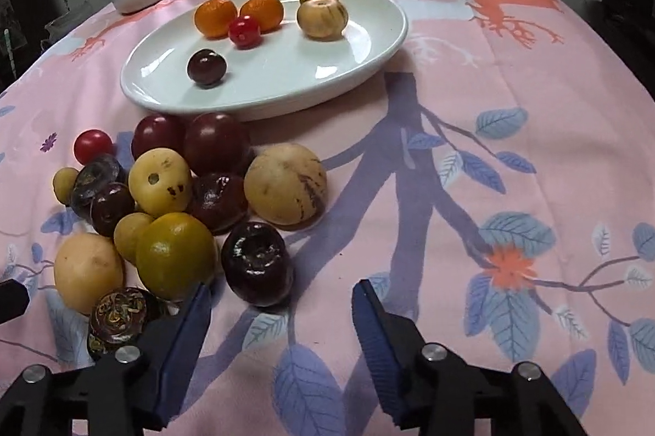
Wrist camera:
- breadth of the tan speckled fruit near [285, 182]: 0.040 m
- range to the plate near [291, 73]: 0.255 m
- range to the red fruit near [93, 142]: 0.226 m
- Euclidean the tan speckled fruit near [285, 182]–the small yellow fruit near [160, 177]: 0.068 m
